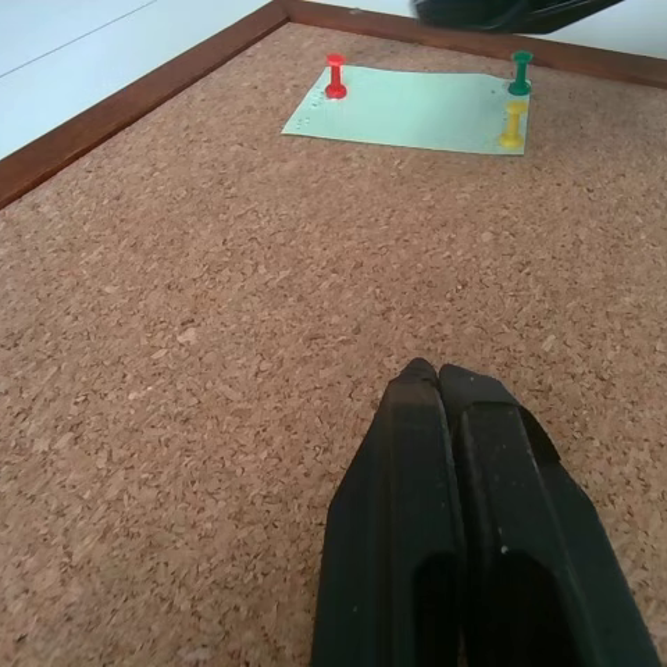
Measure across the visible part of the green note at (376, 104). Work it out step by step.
True span ≈ 6.8 cm
Edges: (305, 98), (505, 116)
Span in pixels = √((505 − 305)² + (116 − 98)²) = 201 px
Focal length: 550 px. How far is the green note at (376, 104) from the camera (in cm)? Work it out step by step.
Depth = focal length × true span / span in pixels = 550 × 6.8 / 201 = 18.6 cm
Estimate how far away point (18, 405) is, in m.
0.108
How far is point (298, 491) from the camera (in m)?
0.095
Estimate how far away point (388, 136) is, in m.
0.169
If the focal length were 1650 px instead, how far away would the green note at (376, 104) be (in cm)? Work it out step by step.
Depth = focal length × true span / span in pixels = 1650 × 6.8 / 201 = 55.8 cm
